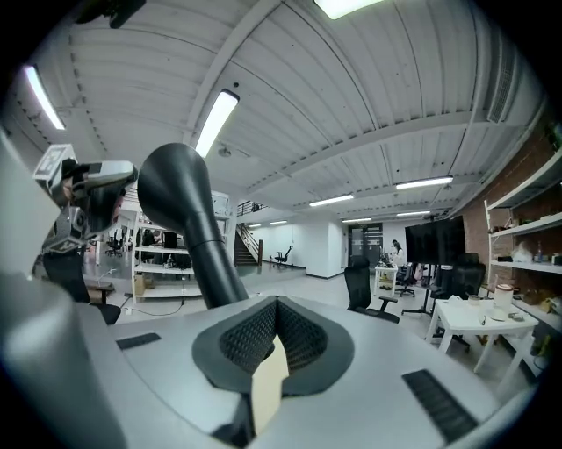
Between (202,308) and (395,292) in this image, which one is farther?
(395,292)

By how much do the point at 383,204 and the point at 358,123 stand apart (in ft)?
13.450

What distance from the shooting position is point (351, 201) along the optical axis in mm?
4365

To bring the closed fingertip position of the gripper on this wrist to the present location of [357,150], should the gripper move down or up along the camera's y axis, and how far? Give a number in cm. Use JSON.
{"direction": "up", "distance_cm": 132.0}

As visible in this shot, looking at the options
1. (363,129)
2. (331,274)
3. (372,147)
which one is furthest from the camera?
(331,274)

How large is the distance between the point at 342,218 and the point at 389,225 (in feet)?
6.886

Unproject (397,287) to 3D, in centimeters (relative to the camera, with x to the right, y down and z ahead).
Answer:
(391.2, 186.3, 329.2)

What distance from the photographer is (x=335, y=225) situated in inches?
216.84

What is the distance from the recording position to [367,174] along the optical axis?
2.704 m

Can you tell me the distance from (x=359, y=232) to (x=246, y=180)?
522.8cm

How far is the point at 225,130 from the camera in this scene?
1743 millimetres

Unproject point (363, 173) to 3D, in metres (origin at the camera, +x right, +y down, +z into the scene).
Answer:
(2.019, -1.327, 2.659)

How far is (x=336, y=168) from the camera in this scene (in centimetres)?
267.6

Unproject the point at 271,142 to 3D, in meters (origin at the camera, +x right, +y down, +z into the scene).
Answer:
(-0.093, -1.505, 2.054)

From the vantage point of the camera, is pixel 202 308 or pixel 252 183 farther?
pixel 252 183

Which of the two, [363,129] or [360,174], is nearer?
[363,129]

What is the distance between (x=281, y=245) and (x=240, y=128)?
531.9cm

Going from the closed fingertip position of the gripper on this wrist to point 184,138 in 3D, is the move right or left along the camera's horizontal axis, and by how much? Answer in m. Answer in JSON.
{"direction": "left", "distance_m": 1.412}

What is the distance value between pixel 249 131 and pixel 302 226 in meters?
4.659

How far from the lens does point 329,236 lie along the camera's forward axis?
523.1 cm

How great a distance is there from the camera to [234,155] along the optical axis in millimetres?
2406

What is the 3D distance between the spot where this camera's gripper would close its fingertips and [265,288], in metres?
4.169

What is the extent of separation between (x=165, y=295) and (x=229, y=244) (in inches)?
73.40

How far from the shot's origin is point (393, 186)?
2.877 m

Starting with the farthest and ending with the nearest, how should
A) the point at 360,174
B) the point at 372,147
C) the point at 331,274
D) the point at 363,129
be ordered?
the point at 331,274
the point at 360,174
the point at 372,147
the point at 363,129

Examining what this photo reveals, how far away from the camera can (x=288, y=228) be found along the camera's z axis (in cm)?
625.9

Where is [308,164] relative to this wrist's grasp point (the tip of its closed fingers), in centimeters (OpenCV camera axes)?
(60.5, -130.4, 225.0)
